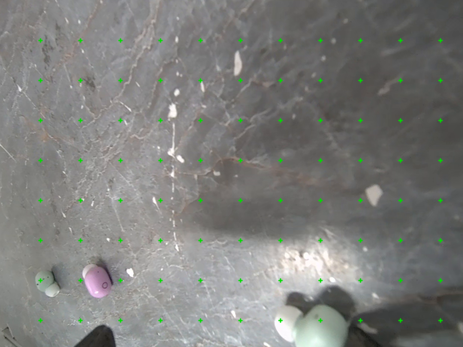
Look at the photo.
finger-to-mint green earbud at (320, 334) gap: 3.4 cm.
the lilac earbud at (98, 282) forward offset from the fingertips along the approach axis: 7.7 cm.
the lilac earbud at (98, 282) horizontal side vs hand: Left.
